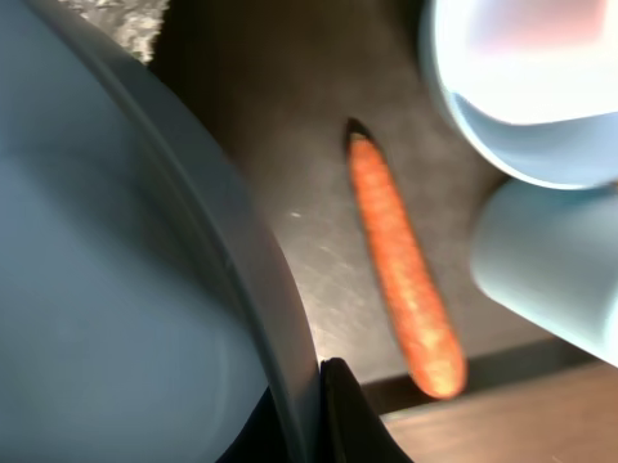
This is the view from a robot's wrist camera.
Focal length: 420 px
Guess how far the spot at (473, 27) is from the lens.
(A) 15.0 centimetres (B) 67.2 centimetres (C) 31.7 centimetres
A
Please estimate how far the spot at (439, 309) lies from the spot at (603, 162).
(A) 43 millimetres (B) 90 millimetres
B
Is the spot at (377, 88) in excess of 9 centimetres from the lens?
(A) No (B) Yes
B
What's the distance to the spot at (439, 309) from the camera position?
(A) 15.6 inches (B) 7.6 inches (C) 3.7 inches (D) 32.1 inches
B
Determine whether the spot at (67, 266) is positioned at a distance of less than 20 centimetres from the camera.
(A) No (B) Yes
B
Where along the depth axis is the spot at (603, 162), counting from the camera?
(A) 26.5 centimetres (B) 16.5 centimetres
B
